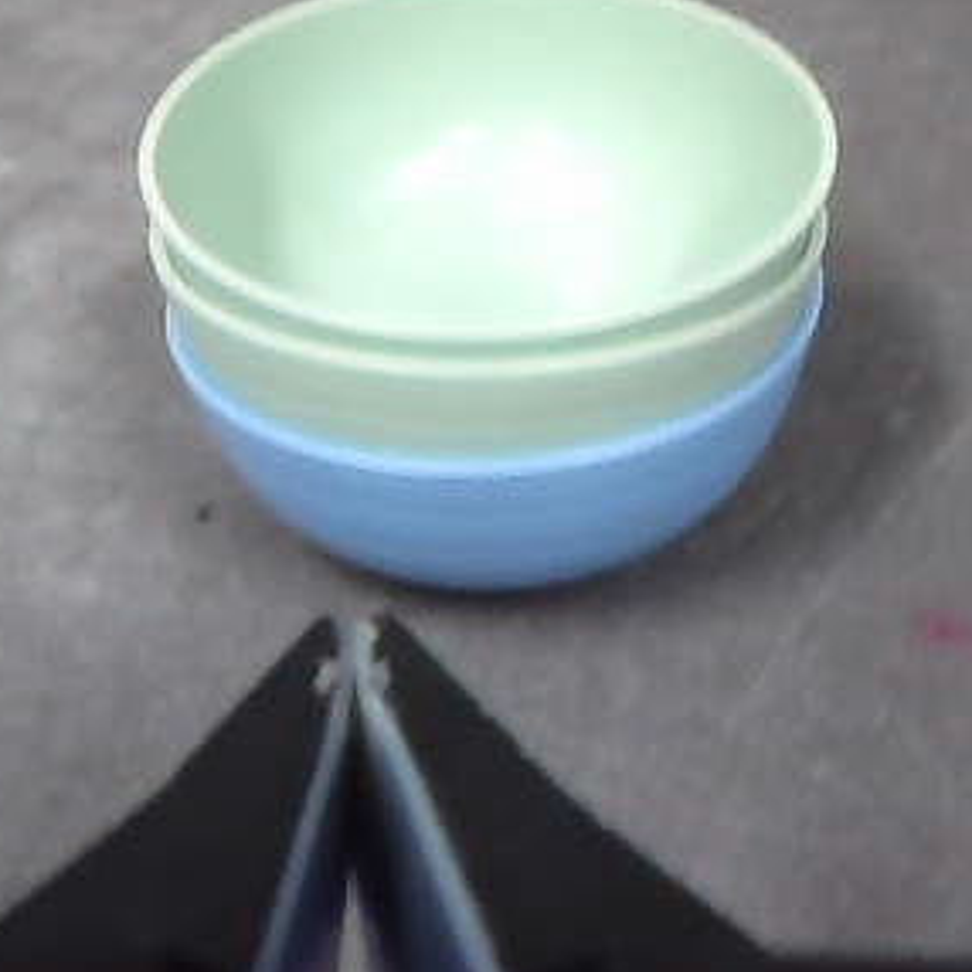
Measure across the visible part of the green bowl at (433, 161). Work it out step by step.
Real size ≈ 12.6 cm
Edges: (140, 176), (833, 144)
Size in the image = √((833 − 140)² + (176 − 144)²) = 694 px
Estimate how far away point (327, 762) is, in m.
0.106
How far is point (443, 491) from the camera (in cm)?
26.9
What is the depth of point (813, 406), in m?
0.361
